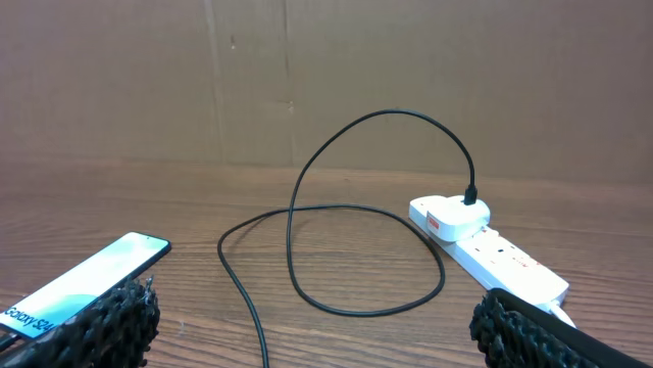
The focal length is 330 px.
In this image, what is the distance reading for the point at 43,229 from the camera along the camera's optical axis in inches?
18.41

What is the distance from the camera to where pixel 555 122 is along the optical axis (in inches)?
21.47

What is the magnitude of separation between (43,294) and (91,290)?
0.049 m

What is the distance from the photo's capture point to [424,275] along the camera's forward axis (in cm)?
36.7

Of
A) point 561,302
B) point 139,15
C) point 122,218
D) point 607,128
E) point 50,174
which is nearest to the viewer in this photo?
point 561,302

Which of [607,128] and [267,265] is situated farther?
[607,128]

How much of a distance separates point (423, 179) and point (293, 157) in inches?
9.78

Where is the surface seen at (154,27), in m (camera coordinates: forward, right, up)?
(0.591, -0.304, 0.280)

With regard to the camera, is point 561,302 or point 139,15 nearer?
point 561,302

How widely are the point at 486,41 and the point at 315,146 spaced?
1.087 feet

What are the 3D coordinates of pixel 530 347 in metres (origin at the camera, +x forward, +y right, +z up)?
(0.076, 0.048, -0.038)

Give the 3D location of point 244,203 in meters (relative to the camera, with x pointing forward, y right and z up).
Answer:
(0.522, -0.124, -0.034)

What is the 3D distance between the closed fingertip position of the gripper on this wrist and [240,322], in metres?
0.254

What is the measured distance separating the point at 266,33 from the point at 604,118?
0.574m

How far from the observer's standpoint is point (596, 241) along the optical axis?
413 mm

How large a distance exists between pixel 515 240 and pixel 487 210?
0.255 feet

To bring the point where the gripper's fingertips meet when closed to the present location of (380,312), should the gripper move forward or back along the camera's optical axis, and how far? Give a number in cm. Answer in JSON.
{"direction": "forward", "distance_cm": 22.6}

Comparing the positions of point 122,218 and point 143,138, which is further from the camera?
point 143,138

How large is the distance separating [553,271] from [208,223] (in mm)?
438

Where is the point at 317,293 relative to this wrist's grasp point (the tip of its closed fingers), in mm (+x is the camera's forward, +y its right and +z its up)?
(252, -6, -82)

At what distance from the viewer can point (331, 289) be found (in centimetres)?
35.1

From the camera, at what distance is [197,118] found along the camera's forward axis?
2.128ft

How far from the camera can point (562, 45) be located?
0.501 m

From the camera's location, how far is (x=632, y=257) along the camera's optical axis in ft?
1.264

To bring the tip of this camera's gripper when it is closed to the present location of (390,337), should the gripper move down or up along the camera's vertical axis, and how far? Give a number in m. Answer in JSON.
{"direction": "down", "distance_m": 0.104}

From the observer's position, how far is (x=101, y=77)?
647 millimetres

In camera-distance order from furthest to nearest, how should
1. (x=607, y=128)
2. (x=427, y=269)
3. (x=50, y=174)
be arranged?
1. (x=50, y=174)
2. (x=607, y=128)
3. (x=427, y=269)
